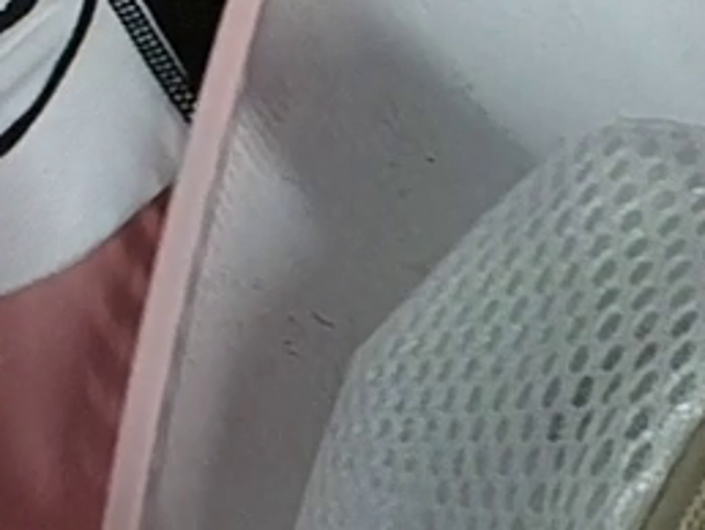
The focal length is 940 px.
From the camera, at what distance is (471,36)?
25.2 cm

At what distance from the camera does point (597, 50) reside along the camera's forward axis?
10.02 inches

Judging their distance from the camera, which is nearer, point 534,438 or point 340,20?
point 534,438

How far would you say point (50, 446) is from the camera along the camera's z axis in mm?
215

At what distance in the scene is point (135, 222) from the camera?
0.757 ft

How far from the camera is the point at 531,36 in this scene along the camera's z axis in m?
0.254

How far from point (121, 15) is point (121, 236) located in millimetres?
54

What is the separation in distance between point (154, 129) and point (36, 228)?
3.7 centimetres

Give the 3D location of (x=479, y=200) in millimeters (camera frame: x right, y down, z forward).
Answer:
(33, -17, 240)

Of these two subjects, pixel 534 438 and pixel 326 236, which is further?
pixel 326 236

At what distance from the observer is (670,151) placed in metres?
0.114

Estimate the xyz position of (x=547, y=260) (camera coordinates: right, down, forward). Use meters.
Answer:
(0.025, -0.001, 0.116)

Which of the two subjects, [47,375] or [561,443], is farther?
[47,375]

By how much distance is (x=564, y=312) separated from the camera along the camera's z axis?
0.109m

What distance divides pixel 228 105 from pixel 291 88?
9.3 cm

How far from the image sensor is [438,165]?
0.793 ft

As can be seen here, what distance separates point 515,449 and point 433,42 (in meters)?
0.166
